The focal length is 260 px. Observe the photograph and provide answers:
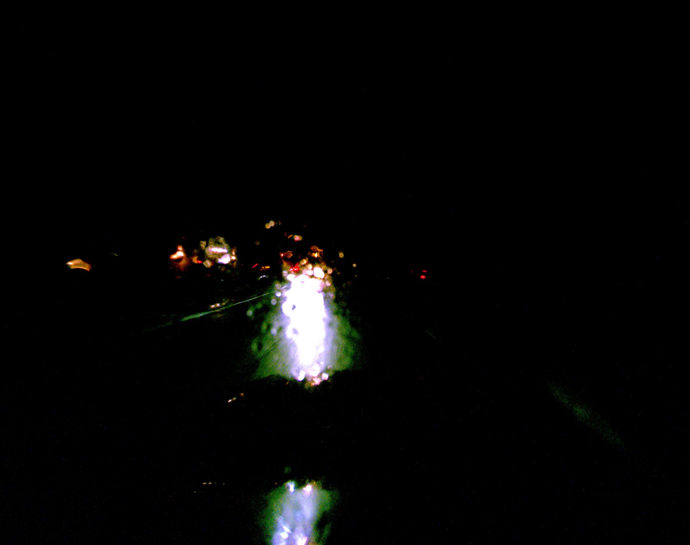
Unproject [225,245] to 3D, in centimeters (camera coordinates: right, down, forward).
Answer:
(-1721, -343, 3573)

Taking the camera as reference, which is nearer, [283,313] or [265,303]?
[283,313]

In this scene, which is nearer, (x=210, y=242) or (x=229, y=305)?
(x=229, y=305)

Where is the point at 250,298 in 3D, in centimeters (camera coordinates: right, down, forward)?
(-602, 166, 1559)

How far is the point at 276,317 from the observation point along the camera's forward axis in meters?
9.00

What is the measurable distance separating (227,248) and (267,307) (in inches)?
1105

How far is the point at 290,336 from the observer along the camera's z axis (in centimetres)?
643

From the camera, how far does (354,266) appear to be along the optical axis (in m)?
45.1

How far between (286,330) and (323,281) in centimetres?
1790

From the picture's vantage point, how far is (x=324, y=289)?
79.0 ft

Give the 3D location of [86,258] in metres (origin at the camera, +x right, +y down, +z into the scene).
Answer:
(-29.40, -1.39, 28.78)

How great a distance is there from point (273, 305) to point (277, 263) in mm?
16338

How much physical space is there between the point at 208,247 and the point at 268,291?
14.6 meters

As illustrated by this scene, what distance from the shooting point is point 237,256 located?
38391 millimetres

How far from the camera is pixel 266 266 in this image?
184 feet

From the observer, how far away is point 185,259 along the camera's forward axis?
29078mm

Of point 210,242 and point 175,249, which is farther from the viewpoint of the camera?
point 210,242

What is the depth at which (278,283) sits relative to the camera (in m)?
29.5

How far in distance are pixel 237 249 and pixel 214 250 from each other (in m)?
5.04

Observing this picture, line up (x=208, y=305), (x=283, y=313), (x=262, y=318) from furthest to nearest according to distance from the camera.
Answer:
(x=208, y=305)
(x=283, y=313)
(x=262, y=318)

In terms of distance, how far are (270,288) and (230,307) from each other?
11154 millimetres

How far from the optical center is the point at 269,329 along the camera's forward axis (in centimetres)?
702

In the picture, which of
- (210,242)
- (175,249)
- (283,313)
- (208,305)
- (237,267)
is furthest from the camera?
(237,267)
